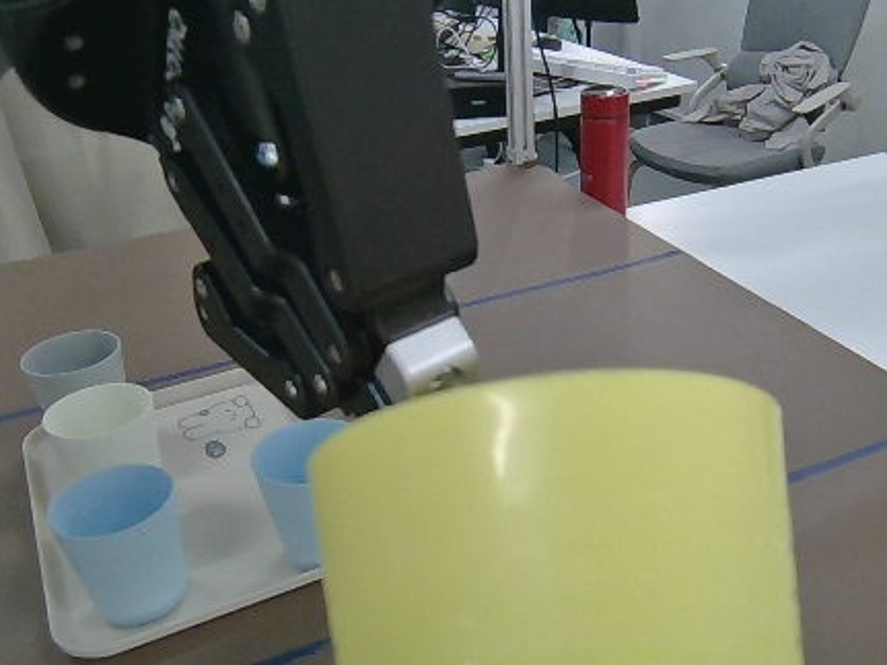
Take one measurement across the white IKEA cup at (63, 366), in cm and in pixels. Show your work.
Physical size ~ 7.3 cm
Edge pixels: (28, 378), (120, 348)
Size in the image = sqrt((120 - 28)**2 + (378 - 348)**2) = 97 px
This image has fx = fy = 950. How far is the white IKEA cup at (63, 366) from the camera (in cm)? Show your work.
Distance from the camera = focal length * physical size / size in the image = 950 * 7.3 / 97 = 71.5 cm
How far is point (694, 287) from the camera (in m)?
1.01
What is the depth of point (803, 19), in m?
2.80
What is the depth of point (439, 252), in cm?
20.3
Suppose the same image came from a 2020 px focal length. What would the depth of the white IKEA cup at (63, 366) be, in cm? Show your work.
Distance from the camera = focal length * physical size / size in the image = 2020 * 7.3 / 97 = 152.0 cm
